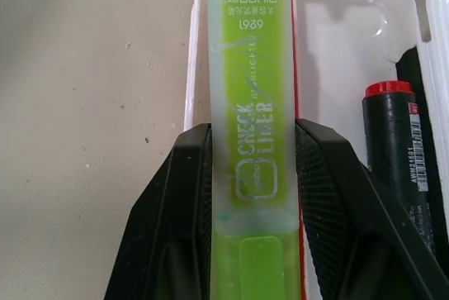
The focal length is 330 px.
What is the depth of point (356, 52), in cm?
14.5
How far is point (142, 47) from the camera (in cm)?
14.2
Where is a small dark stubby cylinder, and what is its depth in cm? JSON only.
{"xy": [391, 119], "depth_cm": 12.2}
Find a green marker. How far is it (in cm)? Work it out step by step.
Location: (256, 204)
Edge pixels: (212, 133), (294, 132)
Size in the image = √((294 - 212)² + (133 - 132)²) = 82 px
Actual size ≈ 2.4 cm
Depth = focal length × actual size / size in the image = 330 × 2.4 / 82 = 9.7 cm
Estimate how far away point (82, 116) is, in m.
0.132
